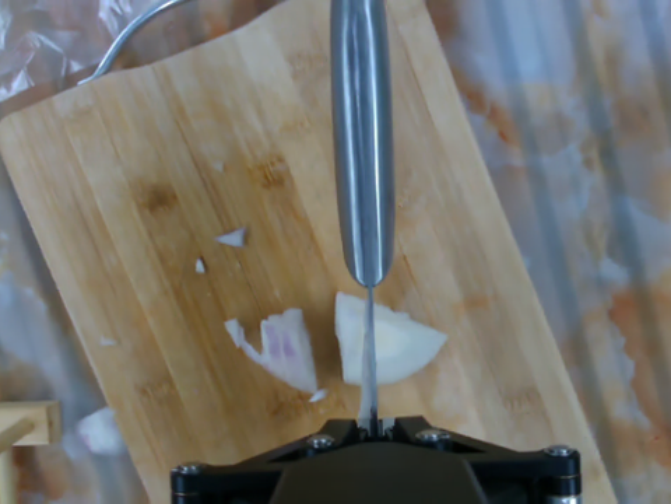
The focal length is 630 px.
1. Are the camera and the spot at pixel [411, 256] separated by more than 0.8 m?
nope
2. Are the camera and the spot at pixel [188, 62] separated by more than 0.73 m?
nope
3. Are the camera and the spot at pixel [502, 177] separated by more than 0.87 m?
nope
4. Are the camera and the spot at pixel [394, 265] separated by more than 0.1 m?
yep
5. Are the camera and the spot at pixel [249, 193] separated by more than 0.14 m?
yep
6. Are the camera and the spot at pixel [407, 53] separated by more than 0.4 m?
nope
